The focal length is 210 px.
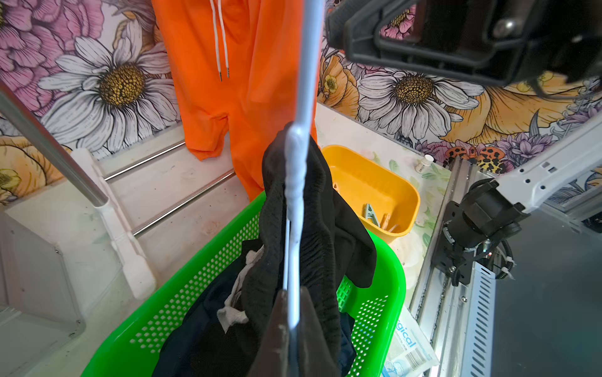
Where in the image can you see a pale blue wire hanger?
(298, 170)

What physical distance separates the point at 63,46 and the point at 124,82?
0.109 m

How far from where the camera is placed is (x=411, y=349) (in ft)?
1.095

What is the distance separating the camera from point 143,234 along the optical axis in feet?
1.340

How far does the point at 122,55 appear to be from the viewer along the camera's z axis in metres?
0.471

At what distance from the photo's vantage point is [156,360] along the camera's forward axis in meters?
0.284

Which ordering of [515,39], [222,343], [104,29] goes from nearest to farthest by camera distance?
1. [515,39]
2. [222,343]
3. [104,29]

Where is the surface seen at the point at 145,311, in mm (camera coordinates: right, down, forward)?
(-181, 147, 255)

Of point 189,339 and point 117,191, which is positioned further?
point 117,191

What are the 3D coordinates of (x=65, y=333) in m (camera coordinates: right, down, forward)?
(-0.313, 0.194, 0.289)

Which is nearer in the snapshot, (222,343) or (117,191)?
(222,343)

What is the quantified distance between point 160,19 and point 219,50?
0.459 feet

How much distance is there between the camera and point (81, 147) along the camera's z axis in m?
0.489

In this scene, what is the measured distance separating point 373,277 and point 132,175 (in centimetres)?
55.3

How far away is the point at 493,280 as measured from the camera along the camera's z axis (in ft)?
1.409

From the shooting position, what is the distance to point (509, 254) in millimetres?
460

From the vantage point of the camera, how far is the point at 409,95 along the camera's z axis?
0.674 metres

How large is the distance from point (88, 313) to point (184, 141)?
38.6cm
